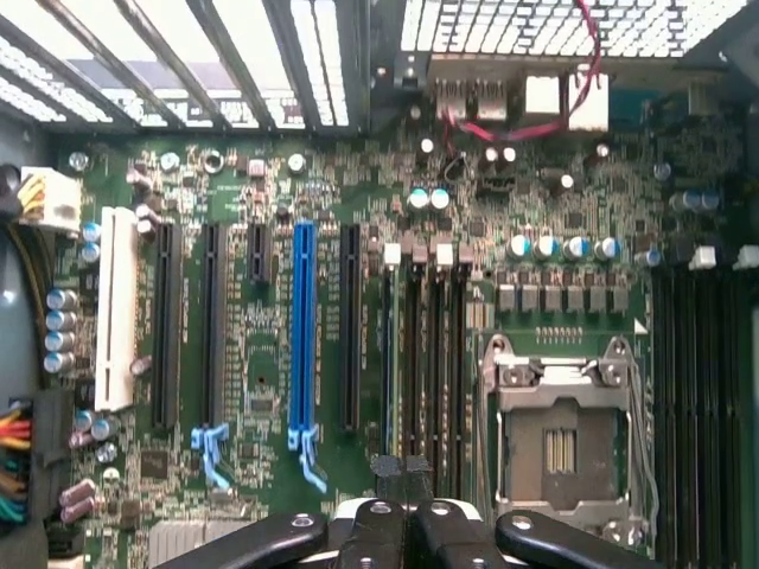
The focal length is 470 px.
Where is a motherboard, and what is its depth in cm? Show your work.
Position in the image: (320, 307)
Opposite edges: (73, 344), (650, 328)
Apparent size = √((650 − 73)² + (344 − 328)²) = 577 px
True size ≈ 26.8 cm
Depth = focal length × true size / apparent size = 470 × 26.8 / 577 = 21.8 cm
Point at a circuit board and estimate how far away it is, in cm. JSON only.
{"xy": [359, 183], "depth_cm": 21.9}
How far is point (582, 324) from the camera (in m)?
0.217
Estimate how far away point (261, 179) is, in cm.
21.8
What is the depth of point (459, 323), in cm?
21.5
